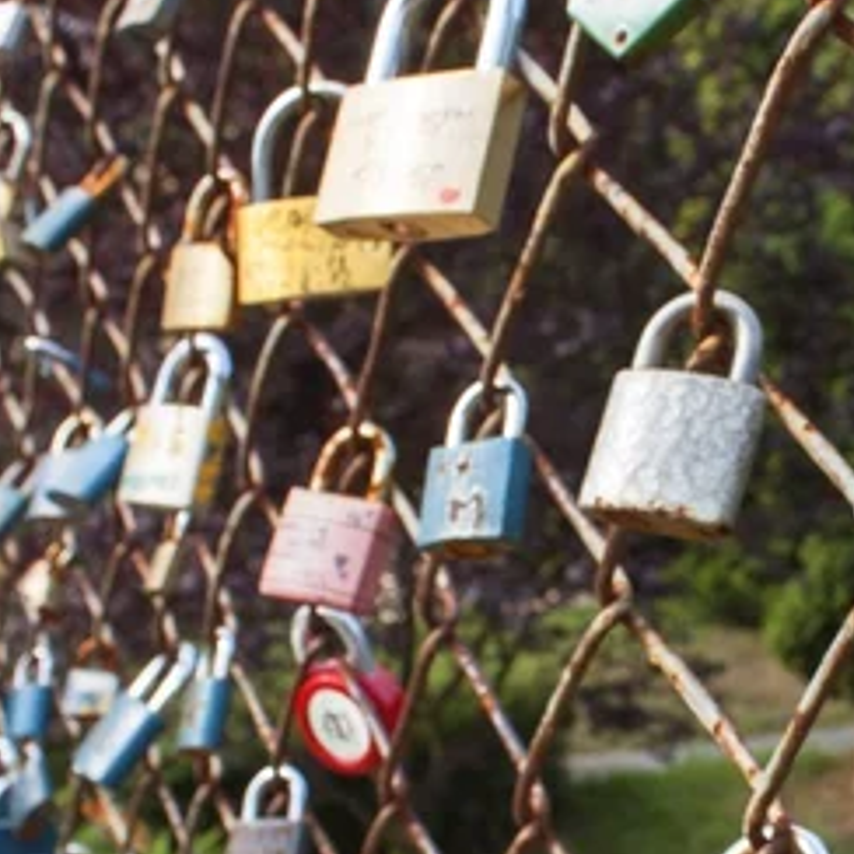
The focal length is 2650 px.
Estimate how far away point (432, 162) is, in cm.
65.3
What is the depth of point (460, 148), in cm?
65.2
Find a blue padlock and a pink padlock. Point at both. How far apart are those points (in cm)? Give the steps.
Blue padlock: pixel (477, 481), depth ≈ 67.4 cm
Pink padlock: pixel (337, 530), depth ≈ 74.1 cm
Difference in the image plane ≈ 4.8 cm
Depth difference = 74.1 - 67.4 = 6.7 cm
Distance = √(difference in the image plane² + depth difference²) = √(4.8² + 6.7²) = 8.2 cm
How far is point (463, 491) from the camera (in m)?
0.678
